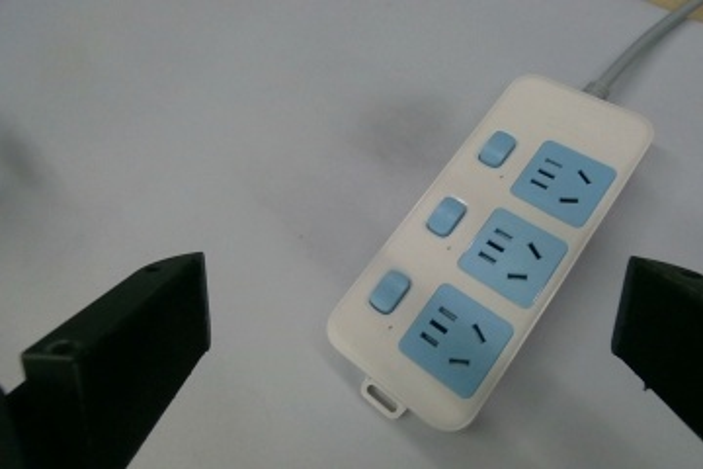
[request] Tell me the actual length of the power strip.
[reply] 17.5 centimeters
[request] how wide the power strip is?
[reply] 6.9 centimeters
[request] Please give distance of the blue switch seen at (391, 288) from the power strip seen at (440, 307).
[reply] 2.2 centimeters
